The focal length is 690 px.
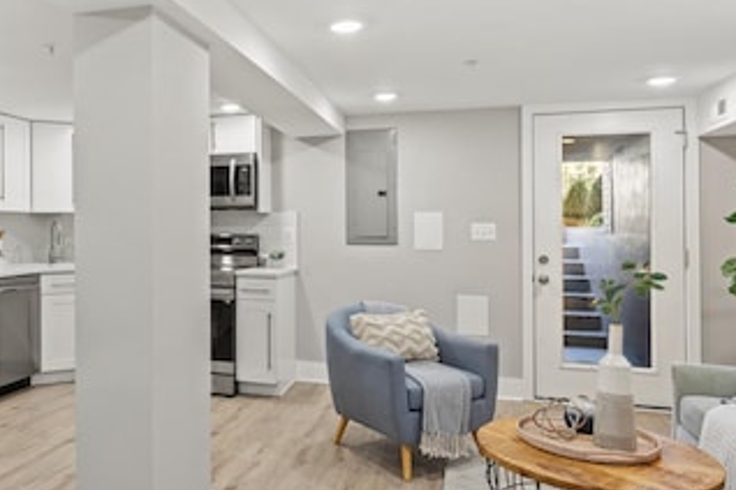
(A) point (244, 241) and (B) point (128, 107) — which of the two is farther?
(A) point (244, 241)

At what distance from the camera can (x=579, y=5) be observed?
318 cm

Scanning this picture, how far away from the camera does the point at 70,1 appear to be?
215 centimetres

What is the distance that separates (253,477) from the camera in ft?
11.4

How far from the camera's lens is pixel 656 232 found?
5.39m

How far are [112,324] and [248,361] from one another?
289cm

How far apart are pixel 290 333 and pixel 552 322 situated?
1936mm

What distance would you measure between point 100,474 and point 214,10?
178 cm

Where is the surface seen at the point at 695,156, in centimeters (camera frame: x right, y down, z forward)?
(218, -61, 537)

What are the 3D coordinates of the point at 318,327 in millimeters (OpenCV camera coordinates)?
(-442, 680, 5701)

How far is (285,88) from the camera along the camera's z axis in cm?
370

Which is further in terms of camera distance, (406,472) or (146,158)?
(406,472)

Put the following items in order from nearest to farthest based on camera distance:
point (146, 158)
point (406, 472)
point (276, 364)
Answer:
point (146, 158) < point (406, 472) < point (276, 364)

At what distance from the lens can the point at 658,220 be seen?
17.7ft

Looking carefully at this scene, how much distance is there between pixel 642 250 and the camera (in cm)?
540

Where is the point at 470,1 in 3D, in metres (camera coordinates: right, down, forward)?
(0.39, -1.00, 3.01)

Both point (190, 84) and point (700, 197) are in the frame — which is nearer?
point (190, 84)

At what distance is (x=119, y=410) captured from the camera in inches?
88.8

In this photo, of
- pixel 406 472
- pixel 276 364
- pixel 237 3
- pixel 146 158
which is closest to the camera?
pixel 146 158

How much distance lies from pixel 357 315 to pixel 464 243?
1559 mm

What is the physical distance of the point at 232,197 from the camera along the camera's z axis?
5298 millimetres

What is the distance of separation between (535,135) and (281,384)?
8.65 ft

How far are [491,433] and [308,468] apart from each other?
3.84 feet
